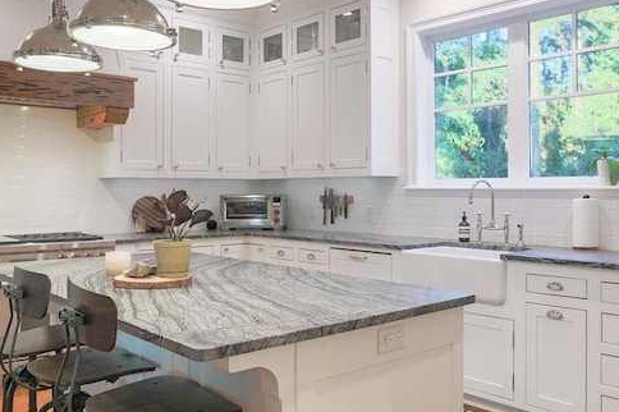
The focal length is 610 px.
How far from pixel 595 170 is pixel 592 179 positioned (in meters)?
0.07

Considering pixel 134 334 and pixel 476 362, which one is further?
pixel 476 362

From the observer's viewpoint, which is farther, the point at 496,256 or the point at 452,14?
the point at 452,14

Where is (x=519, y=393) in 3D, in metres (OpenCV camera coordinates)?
(1.14, 1.01, 3.28)

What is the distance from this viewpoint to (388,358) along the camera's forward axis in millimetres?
1861

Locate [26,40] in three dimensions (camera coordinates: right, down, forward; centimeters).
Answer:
(-122, -71, 266)

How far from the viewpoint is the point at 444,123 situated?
4573 mm

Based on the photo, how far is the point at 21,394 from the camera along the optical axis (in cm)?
399

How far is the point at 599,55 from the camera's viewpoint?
11.9ft

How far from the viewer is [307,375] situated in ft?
5.42

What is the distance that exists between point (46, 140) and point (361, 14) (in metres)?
2.61

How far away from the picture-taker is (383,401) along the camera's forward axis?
1.86 m

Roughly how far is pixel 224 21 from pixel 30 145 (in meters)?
1.95

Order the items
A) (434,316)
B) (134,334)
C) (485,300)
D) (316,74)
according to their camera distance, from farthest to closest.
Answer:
(316,74), (485,300), (434,316), (134,334)

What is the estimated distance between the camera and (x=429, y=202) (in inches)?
176

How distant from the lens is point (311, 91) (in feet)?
16.5

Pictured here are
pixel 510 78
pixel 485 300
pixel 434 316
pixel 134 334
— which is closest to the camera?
pixel 134 334

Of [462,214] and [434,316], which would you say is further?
[462,214]

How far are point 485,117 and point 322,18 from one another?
1.57 metres

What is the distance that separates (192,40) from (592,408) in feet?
13.4

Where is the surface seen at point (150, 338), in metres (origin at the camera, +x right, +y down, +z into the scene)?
(-0.41, 0.34, 1.60)

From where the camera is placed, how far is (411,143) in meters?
4.62

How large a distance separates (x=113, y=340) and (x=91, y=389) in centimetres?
140
